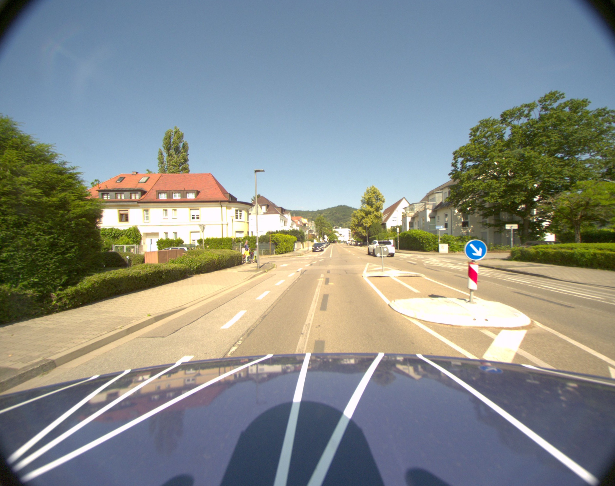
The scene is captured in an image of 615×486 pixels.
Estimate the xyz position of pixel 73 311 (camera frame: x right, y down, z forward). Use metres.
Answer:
(-5.47, 1.54, 5.02)

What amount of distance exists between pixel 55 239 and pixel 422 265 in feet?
48.3

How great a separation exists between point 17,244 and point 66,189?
6.95 ft

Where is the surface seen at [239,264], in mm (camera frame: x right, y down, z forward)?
(-4616, 1252, 14324)

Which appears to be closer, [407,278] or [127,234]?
[407,278]

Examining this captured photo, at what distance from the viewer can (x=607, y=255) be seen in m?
9.40

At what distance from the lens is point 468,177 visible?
82.3ft

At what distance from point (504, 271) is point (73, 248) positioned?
52.7 ft

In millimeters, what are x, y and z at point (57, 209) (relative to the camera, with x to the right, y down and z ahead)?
(-6037, -866, 5187)

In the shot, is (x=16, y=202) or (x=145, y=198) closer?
(x=16, y=202)

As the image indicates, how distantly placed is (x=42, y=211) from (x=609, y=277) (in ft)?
57.6

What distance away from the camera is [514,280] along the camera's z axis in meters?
7.93

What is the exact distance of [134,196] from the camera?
29.6 m

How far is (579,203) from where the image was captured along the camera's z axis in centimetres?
1295

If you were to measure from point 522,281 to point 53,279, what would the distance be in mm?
13618

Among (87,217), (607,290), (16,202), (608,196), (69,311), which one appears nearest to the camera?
(16,202)

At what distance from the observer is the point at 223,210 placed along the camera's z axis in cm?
2926

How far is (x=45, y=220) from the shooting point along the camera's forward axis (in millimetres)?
4787

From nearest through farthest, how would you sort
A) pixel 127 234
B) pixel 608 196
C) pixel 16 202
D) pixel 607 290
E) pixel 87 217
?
pixel 16 202, pixel 87 217, pixel 607 290, pixel 608 196, pixel 127 234

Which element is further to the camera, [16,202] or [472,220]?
[472,220]

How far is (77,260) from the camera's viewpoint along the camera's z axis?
17.6 ft

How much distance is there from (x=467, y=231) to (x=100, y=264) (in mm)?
35799

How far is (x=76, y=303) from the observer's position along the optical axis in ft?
16.5
